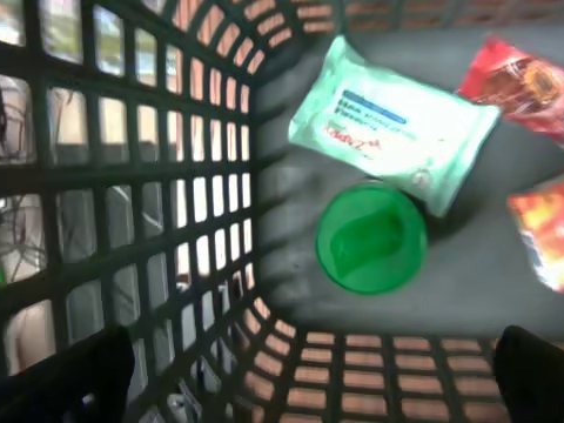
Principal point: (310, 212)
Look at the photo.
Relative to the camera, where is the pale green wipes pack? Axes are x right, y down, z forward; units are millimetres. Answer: (56, -65, 266)
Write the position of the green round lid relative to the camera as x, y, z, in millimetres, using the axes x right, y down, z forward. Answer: (35, 16, 222)
